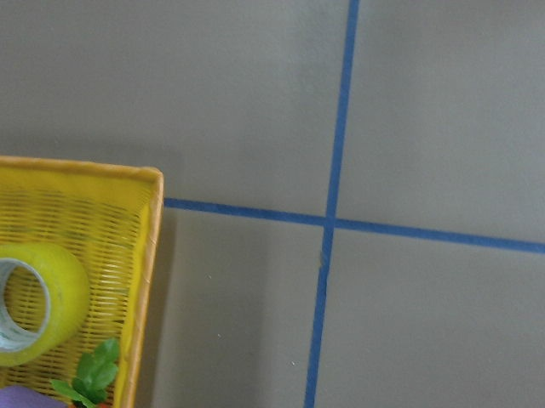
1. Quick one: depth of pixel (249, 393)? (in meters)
Close to 0.386 meters.
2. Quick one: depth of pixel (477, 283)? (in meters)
Close to 0.382 meters.
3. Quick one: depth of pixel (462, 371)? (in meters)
Close to 0.377 meters.
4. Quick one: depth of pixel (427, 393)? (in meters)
Close to 0.377 meters.
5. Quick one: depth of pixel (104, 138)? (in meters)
Close to 0.418 meters.
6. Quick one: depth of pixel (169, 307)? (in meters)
Close to 0.396 meters.
